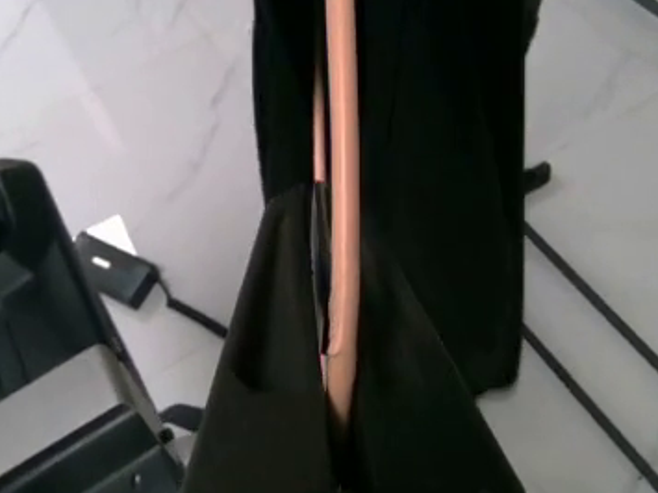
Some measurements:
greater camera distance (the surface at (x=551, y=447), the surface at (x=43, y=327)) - The surface at (x=551, y=447)
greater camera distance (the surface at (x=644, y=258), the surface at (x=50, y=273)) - The surface at (x=644, y=258)
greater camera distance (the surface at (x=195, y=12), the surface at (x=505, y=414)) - The surface at (x=195, y=12)
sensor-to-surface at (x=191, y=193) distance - 1368 mm
